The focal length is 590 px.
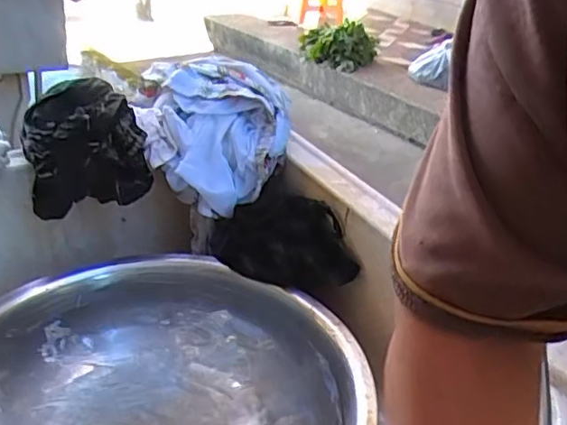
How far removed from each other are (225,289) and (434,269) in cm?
44.1

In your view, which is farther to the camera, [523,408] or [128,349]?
[128,349]

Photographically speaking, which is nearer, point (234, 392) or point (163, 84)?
point (234, 392)

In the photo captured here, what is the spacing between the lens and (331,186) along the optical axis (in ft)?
2.18

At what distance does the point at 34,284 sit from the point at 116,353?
0.14m

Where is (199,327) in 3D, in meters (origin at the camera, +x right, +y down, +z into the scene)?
(-0.090, 0.124, 0.630)

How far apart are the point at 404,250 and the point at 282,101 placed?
1.568ft

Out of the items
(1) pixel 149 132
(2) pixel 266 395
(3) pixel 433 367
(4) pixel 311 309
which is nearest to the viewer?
(3) pixel 433 367

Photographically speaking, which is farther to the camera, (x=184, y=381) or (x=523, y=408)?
(x=184, y=381)

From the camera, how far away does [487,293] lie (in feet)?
0.84

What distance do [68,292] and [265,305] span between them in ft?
0.74

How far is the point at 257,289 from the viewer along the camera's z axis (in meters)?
0.67

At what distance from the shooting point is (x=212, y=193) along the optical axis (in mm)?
701

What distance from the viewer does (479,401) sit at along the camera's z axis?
0.30 m

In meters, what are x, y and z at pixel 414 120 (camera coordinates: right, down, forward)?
(0.631, -0.443, 2.893)

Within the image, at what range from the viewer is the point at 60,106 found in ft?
2.17

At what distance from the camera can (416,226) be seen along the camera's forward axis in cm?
26.9

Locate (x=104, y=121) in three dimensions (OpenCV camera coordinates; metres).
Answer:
(-0.197, -0.100, 0.643)

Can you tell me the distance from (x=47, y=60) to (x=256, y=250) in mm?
1168

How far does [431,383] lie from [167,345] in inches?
14.78

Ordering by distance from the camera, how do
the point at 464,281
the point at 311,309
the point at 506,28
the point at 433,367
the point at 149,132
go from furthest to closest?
the point at 149,132 → the point at 311,309 → the point at 433,367 → the point at 464,281 → the point at 506,28

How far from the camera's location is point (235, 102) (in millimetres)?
717

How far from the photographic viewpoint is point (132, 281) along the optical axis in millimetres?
685
